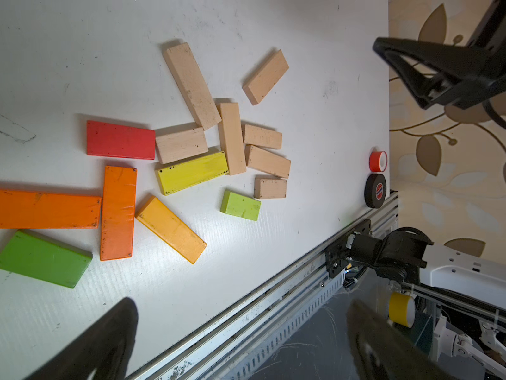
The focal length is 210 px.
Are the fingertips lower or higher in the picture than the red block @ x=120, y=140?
lower
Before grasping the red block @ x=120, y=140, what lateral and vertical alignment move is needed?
left 120 mm / up 35 mm
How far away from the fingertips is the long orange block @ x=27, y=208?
197 mm
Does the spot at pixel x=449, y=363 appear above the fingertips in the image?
no
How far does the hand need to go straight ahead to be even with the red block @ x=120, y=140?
144 mm
